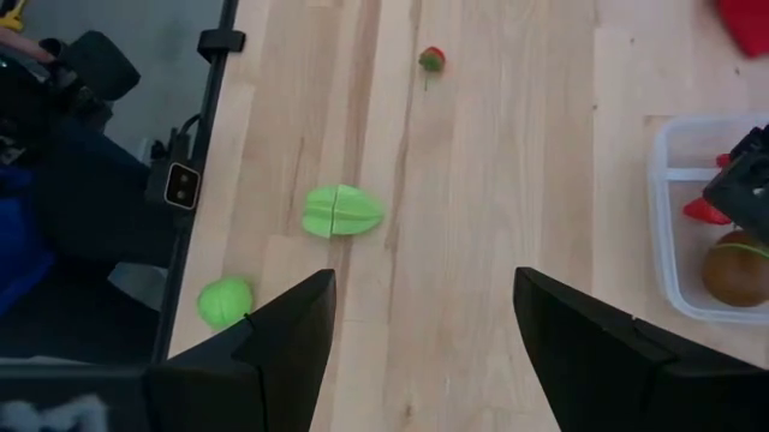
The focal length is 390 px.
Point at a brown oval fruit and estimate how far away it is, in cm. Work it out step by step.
Position in the image: (735, 265)
Edges: (735, 232), (735, 305)
Size in pixels = 305 − 232 = 73 px
True size ≈ 6.0 cm
Distance from the camera = focal length × true size ÷ size in pixels = 390 × 6.0 ÷ 73 = 32.1 cm
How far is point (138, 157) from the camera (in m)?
1.42
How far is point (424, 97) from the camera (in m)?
0.42
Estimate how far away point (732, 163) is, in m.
0.24
